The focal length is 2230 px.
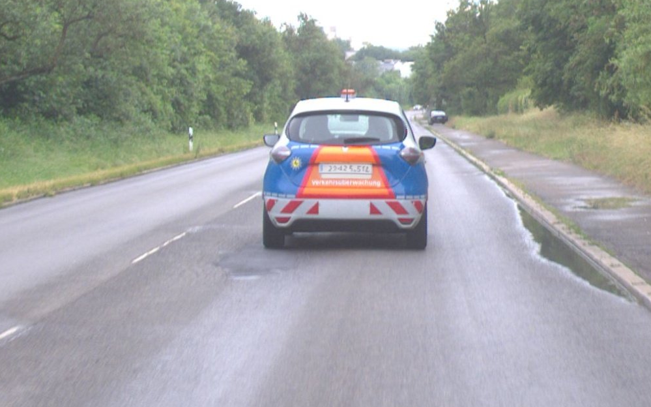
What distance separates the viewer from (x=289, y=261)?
20.4 m

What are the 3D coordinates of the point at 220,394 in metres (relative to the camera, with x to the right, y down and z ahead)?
(-0.53, 0.95, 11.30)

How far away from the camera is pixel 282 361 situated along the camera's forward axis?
12.6 meters

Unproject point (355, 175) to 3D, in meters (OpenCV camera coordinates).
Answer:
(0.30, -0.27, 21.96)

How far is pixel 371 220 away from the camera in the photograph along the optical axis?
865 inches

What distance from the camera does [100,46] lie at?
72070mm

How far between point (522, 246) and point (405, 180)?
1686 millimetres

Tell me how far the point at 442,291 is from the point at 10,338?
479 cm

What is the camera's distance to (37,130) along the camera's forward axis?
6119 centimetres

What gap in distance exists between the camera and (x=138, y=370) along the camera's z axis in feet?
40.2

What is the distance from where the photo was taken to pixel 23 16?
201 ft

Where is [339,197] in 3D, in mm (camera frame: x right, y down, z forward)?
(132, -58, 21946)

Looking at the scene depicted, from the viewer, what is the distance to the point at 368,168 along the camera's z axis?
21968mm

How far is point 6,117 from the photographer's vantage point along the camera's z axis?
65.9m
